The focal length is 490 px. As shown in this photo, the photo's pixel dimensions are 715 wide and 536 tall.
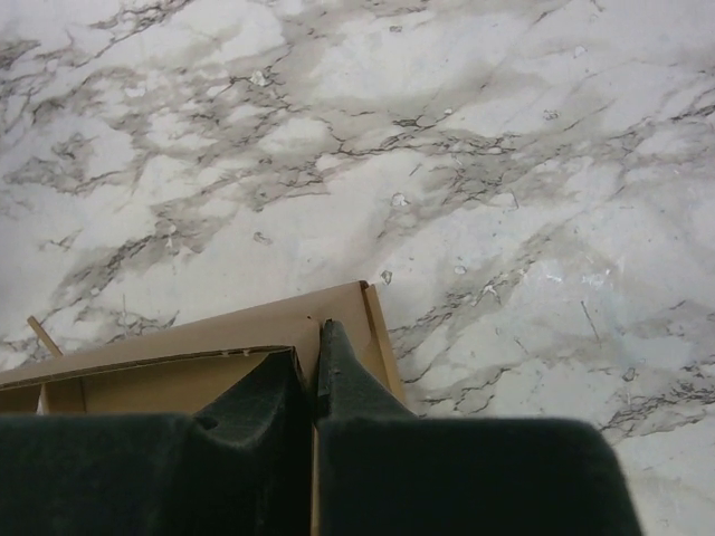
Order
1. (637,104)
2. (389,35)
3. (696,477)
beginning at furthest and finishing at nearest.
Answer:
(389,35) → (637,104) → (696,477)

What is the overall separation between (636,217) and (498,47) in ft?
0.407

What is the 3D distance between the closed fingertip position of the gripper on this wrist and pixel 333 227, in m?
0.147

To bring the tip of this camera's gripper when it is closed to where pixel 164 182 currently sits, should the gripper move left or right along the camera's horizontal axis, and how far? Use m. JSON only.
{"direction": "left", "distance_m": 0.113}

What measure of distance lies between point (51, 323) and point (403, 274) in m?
0.231

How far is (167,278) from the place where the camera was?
0.985 feet

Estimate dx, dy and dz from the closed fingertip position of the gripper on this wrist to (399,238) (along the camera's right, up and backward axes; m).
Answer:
(0.036, 0.037, -0.134)

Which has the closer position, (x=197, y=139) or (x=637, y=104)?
(x=637, y=104)

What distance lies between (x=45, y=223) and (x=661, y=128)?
383 millimetres

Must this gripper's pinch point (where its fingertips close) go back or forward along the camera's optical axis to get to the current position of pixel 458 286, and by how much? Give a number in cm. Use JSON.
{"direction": "forward", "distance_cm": 12.7}

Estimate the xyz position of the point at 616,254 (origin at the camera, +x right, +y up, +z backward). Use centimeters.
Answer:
(13.9, 0.8, -26.6)

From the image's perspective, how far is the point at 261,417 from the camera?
0.075 m

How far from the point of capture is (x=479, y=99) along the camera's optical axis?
0.936 ft

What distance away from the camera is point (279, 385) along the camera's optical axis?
92 millimetres

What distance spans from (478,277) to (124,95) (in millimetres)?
259

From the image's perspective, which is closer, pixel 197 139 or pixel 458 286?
pixel 458 286

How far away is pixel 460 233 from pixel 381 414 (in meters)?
0.213

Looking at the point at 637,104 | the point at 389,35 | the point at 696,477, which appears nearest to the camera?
the point at 696,477

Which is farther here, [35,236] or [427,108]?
[35,236]

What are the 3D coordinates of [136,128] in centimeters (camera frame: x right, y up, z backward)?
(-14.7, 9.2, -31.5)

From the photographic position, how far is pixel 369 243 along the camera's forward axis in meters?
0.285

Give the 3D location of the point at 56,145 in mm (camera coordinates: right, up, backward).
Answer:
(-207, 84, -322)

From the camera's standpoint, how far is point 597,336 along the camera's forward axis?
26.3 cm

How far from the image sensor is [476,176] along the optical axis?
281 millimetres

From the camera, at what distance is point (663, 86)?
0.893 feet

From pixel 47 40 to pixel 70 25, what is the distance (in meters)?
0.021

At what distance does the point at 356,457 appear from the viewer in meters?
0.032
